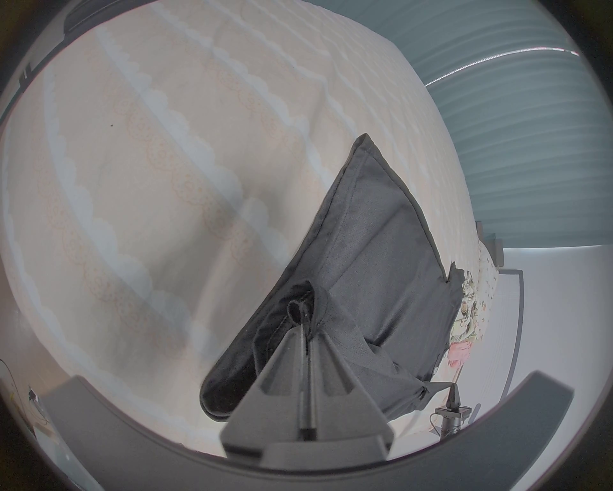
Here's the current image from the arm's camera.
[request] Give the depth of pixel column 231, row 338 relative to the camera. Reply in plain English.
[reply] Pixel column 231, row 338 appears at a camera distance of 0.094 meters.
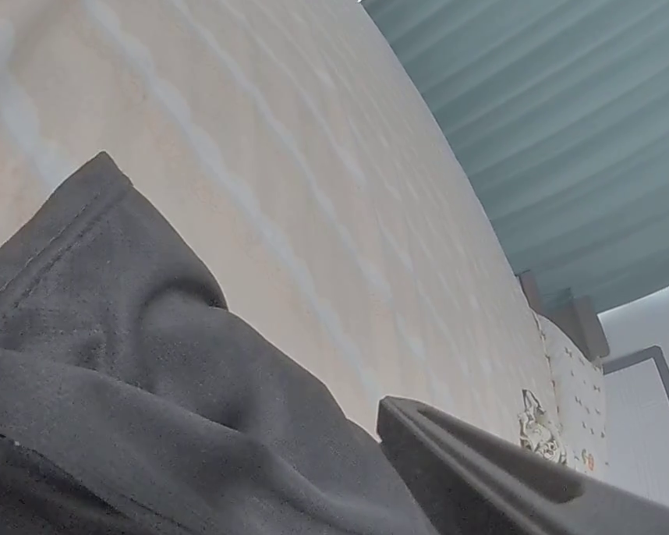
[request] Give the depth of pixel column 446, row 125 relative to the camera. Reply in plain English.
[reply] Pixel column 446, row 125 appears at a camera distance of 1.614 meters.
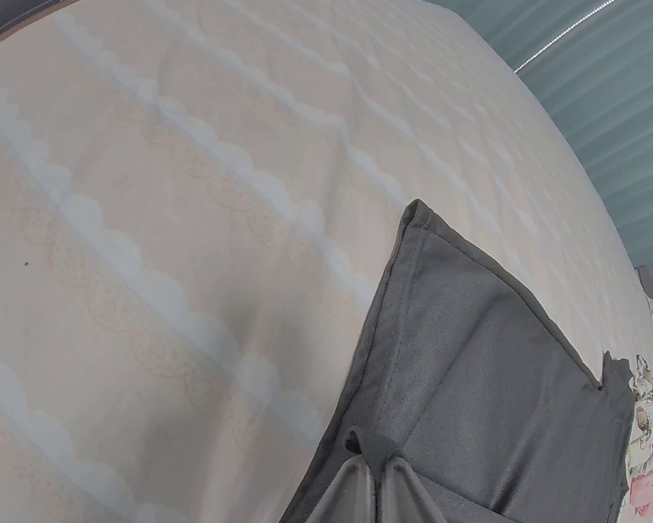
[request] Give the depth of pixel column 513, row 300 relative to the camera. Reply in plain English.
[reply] Pixel column 513, row 300 appears at a camera distance of 0.204 meters.
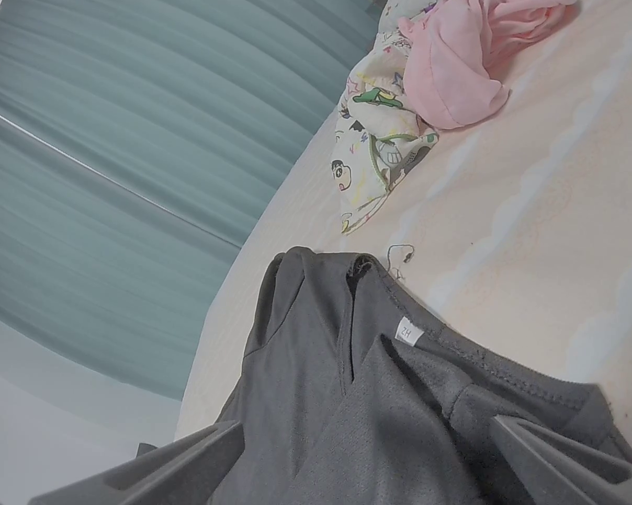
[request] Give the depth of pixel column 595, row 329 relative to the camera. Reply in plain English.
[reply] Pixel column 595, row 329 appears at a camera distance of 0.063 meters.
